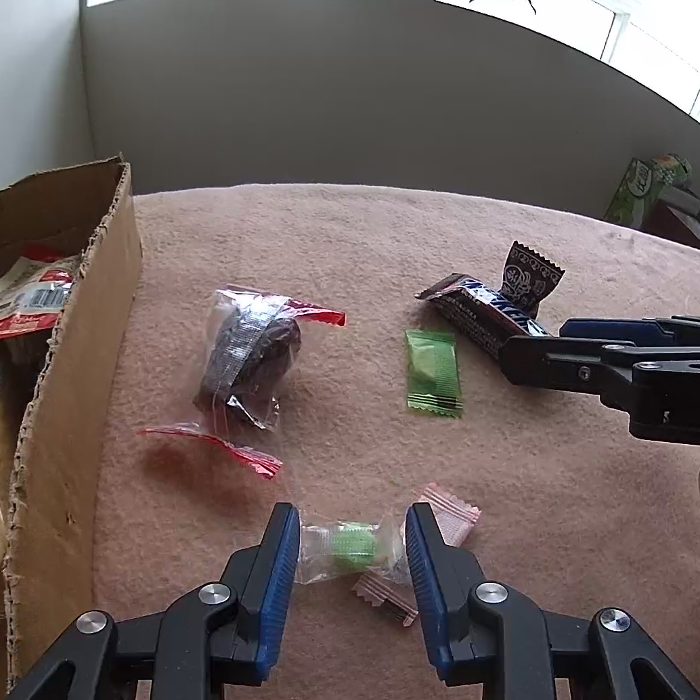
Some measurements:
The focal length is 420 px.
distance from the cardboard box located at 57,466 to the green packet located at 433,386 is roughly 14.5 cm
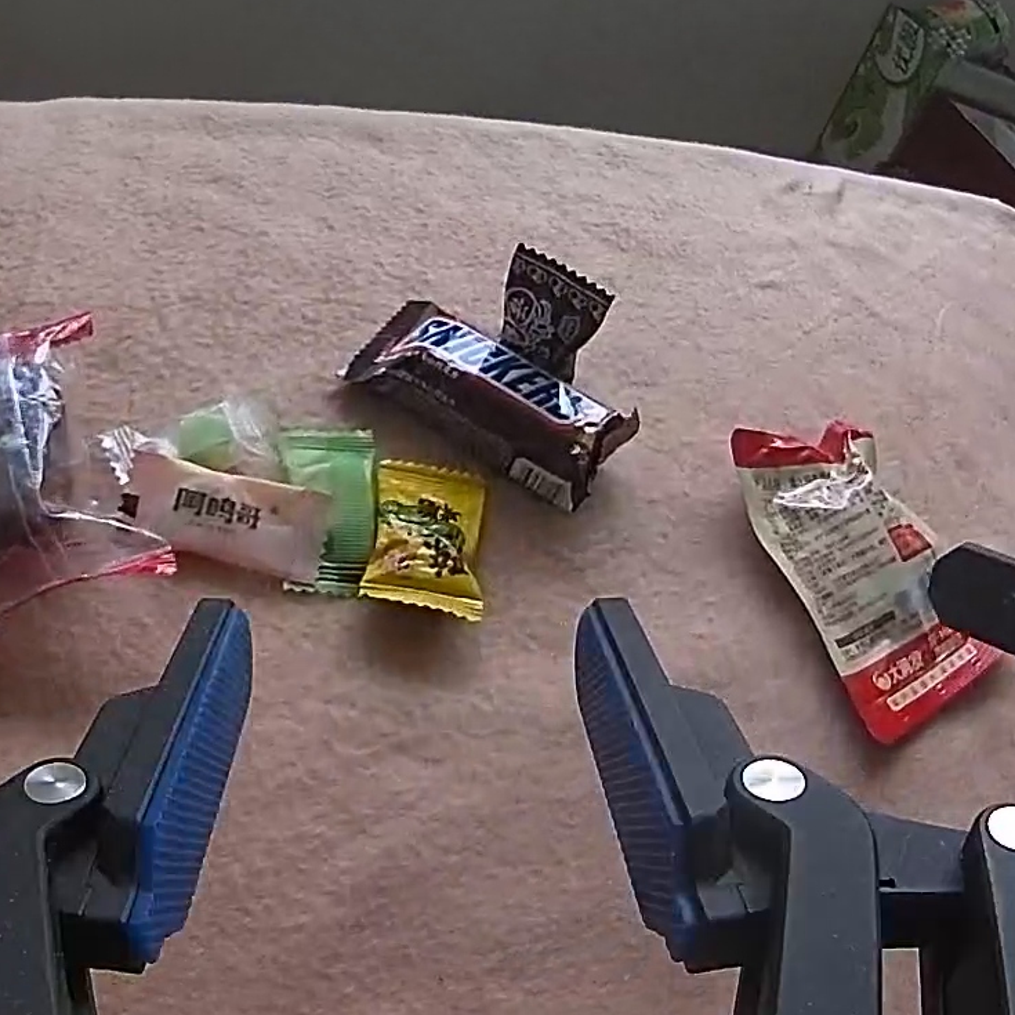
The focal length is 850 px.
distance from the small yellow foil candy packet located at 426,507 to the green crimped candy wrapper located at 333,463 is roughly 2.6 cm
